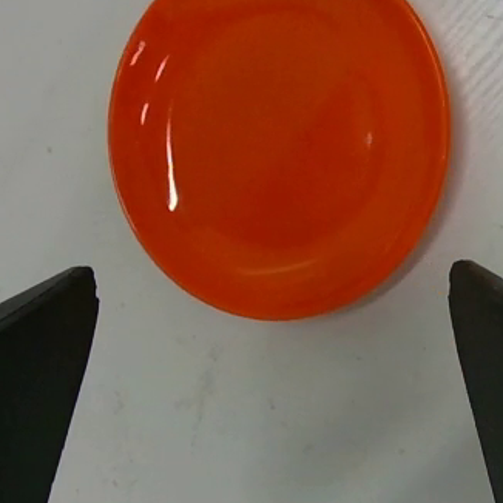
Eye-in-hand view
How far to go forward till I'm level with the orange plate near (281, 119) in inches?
4.1 inches.
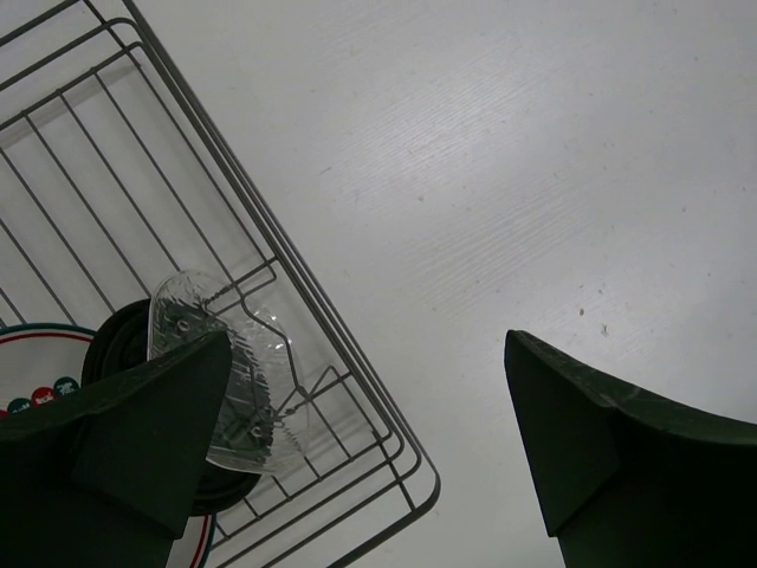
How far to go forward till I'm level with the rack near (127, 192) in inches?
8.3 inches.
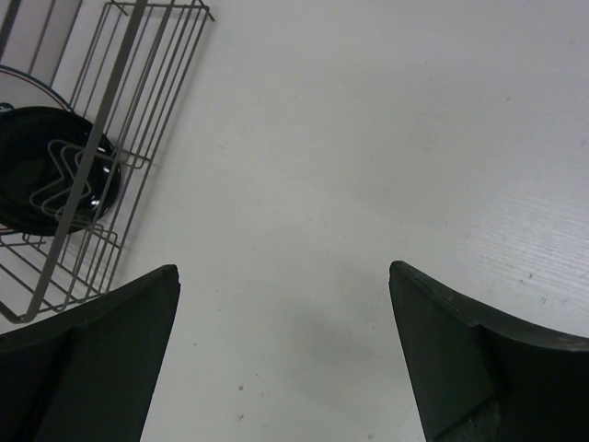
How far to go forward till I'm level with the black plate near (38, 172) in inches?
8.9 inches.
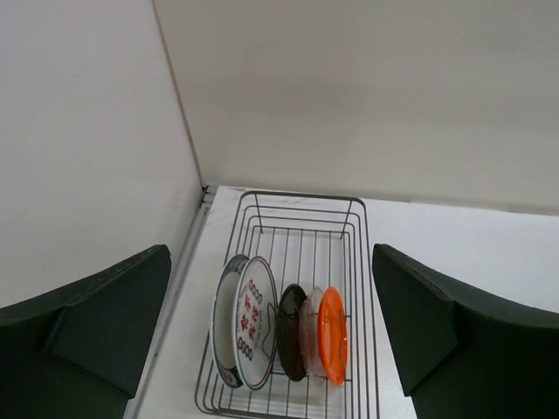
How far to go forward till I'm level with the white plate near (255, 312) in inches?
5.8 inches.
